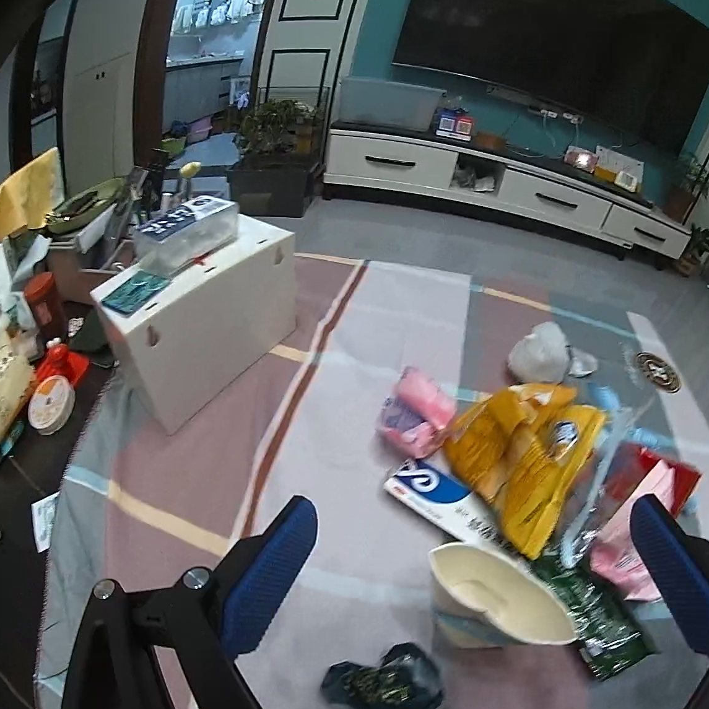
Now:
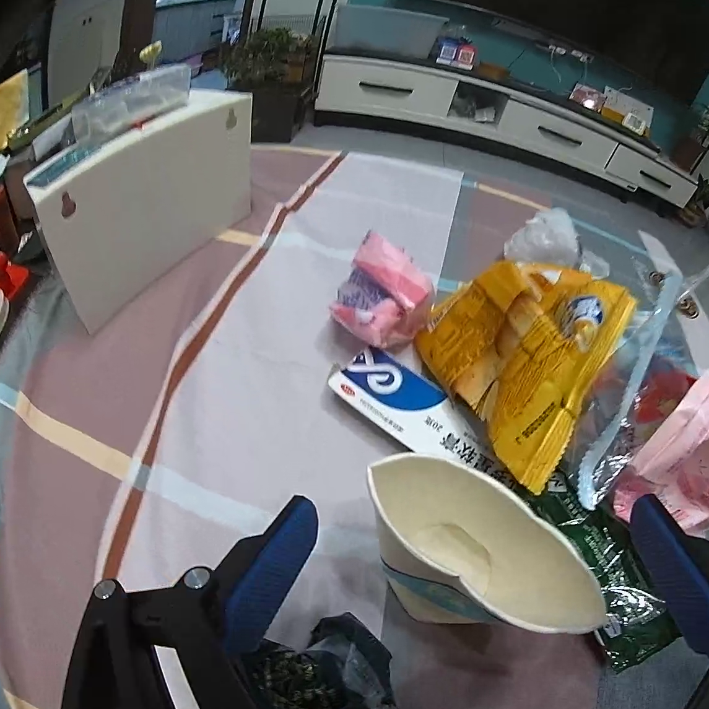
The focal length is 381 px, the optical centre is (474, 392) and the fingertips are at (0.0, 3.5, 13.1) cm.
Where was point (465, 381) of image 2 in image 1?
[484, 483]
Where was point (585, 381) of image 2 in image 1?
[565, 483]
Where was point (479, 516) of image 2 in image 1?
[495, 575]
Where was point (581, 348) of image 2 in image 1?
[561, 464]
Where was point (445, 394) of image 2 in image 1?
[469, 490]
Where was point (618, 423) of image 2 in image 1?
[588, 509]
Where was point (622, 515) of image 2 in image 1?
[597, 570]
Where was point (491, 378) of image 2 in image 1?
[501, 481]
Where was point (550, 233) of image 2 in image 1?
[544, 348]
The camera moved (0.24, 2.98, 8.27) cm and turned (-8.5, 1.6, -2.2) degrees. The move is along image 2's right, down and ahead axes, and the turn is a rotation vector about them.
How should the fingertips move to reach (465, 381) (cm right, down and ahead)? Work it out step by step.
In image 1: (484, 483)
Lens distortion: small
Without the rotation = (484, 483) rotated by (8.5, -1.6, 2.2) degrees = (471, 425)
Shift in y = 425 - 381 = 44 px
Pixels from centre = 425 - 392 = 33 px
Depth = (focal length * move down - pixels from centre * move ahead) / shift = (381 * 2.98 - 33 * 8.27) / 44 = (1135.38 - 272.91) / 44 = 862.47 / 44 = 19.6 cm
Right of the camera = (x - centre x) * depth / focal length = (465 - 474) * 19.6 / 381 = -0.5 cm
Down from the camera = (y - centre y) * depth / focal length = (381 - 392) * 19.6 / 381 = -0.6 cm
Offset = (right, down, depth) - fingertips = (-0.5, -0.6, 19.6) - (0.0, 3.5, 13.1) = (-0.5, -4.1, 6.5) cm
Would closing now pinch that exact spot? no
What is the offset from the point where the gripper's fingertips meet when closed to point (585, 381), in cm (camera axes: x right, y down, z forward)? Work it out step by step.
In image 1: (565, 483)
Lens distortion: too large to triangulate
Depth by eye ≈ 15.1 cm
Right of the camera = (x - centre x) * depth / focal length = (585 - 474) * 15.1 / 381 = 4.4 cm
Down from the camera = (y - centre y) * depth / focal length = (381 - 392) * 15.1 / 381 = -0.4 cm
Offset = (right, down, depth) - fingertips = (4.4, -0.4, 15.1) - (0.0, 3.5, 13.1) = (4.4, -3.9, 2.0) cm
Would closing now pinch that exact spot? no
